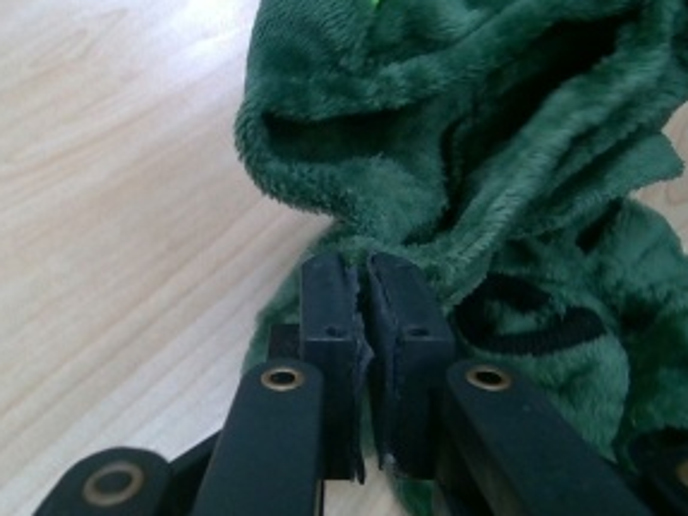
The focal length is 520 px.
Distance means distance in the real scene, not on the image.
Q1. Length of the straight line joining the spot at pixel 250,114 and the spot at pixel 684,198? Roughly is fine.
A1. 20 cm.

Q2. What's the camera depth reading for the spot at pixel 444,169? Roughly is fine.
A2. 15 cm.

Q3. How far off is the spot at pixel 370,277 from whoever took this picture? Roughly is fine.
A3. 10 cm.

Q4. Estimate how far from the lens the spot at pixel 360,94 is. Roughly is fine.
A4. 12 cm.

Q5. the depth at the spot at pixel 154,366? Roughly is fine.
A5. 19 cm.

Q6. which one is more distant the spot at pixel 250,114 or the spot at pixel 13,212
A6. The spot at pixel 13,212.

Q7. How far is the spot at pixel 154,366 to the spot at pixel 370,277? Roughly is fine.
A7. 12 cm.

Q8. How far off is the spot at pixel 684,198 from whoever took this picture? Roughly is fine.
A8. 24 cm.

